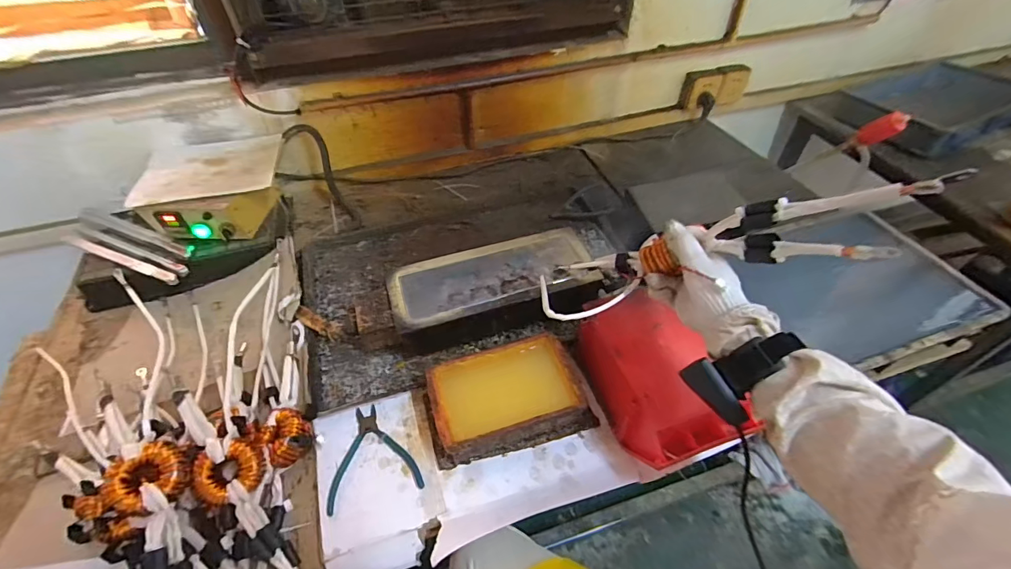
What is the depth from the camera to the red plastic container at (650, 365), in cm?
61.2
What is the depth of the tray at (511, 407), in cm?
63.8
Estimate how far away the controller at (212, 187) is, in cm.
88.4
